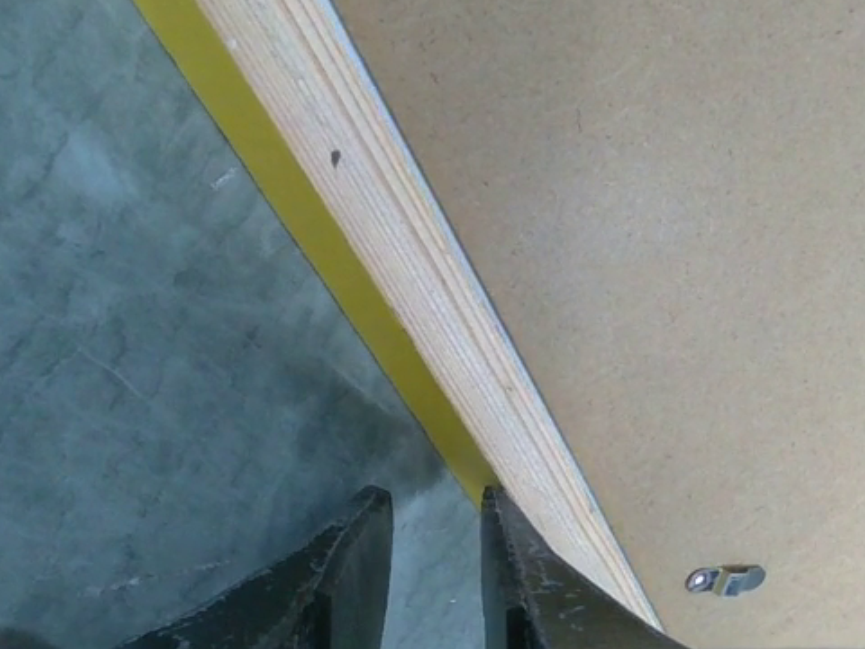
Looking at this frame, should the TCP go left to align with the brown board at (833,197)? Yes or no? No
